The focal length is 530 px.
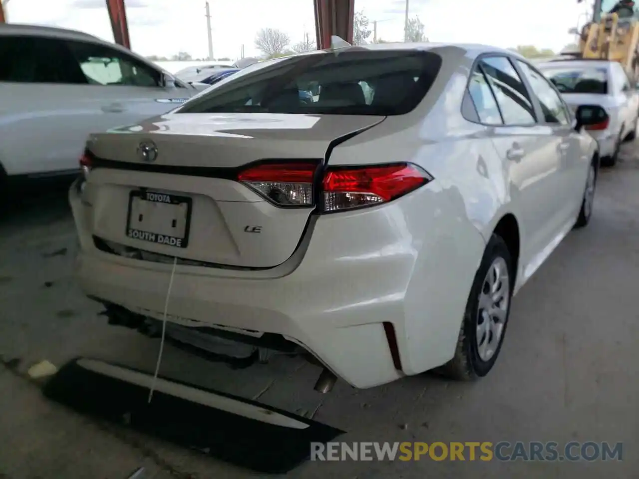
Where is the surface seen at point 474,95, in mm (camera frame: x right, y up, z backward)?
(627, 583, -2154)

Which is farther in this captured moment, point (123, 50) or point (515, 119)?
point (123, 50)

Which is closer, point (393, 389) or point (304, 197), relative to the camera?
point (304, 197)

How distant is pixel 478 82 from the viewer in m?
2.22

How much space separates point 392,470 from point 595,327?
58.1 inches

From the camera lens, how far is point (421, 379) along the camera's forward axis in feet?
7.44

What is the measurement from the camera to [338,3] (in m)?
9.98

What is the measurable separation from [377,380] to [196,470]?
0.69 metres

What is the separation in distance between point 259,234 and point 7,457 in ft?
4.09

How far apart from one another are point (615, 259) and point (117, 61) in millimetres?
4410

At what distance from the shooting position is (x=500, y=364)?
7.79ft

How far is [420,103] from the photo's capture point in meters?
1.86

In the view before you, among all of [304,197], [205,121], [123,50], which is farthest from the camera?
[123,50]

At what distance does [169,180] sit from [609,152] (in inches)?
237

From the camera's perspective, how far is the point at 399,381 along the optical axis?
2.26 m

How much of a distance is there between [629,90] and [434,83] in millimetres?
6689

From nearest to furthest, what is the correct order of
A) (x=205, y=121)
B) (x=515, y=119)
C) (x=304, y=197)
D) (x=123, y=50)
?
(x=304, y=197) → (x=205, y=121) → (x=515, y=119) → (x=123, y=50)

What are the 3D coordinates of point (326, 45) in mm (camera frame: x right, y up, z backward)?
(138, 3704, -10172)

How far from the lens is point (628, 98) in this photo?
23.0ft

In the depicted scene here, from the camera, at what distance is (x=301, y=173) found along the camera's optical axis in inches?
60.9

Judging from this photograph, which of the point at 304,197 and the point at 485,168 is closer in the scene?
the point at 304,197

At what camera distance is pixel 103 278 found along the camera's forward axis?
6.26 feet

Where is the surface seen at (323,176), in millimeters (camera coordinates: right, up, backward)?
(12, 181, -1540)
